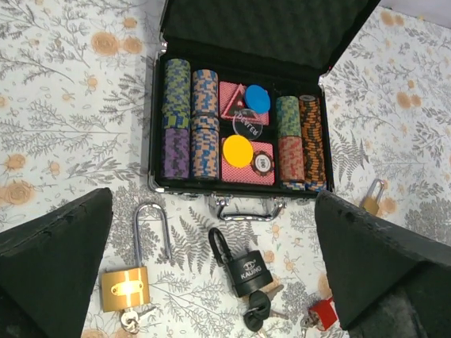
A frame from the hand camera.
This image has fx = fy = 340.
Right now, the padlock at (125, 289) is 32.3 centimetres from the gripper tips.
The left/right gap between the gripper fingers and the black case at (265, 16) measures 7.7 centimetres right.
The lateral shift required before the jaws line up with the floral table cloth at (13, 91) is 26.0 centimetres left.
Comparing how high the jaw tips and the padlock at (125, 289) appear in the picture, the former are higher.
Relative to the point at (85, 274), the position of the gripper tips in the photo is higher.
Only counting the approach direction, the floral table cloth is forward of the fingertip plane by 26.0 centimetres.
